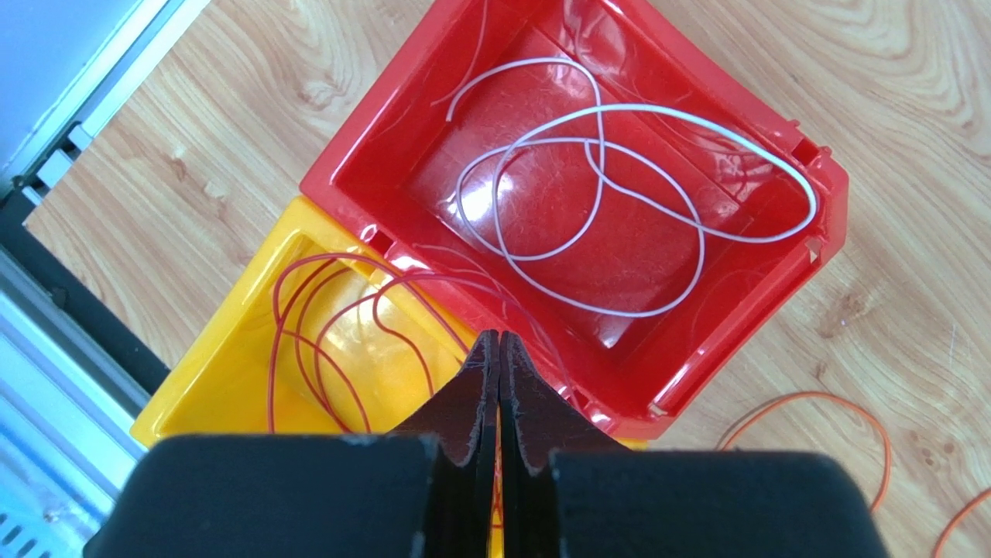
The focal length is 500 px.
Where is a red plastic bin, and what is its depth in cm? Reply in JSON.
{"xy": [641, 363], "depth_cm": 24.2}
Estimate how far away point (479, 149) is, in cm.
24.3
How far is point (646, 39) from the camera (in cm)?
15.9
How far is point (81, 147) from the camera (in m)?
0.278
